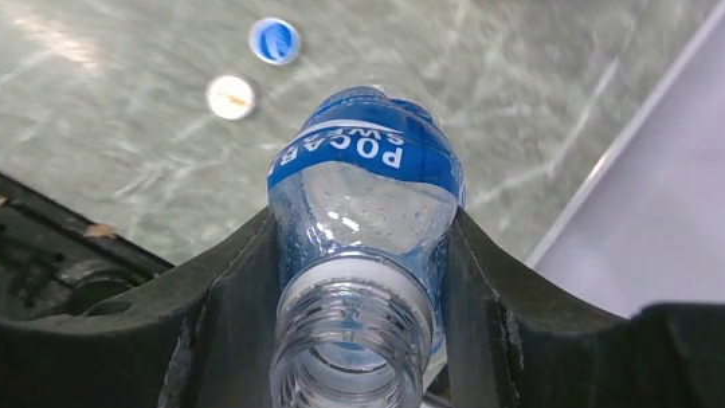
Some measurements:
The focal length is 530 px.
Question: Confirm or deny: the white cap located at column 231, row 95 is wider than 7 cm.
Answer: Nope

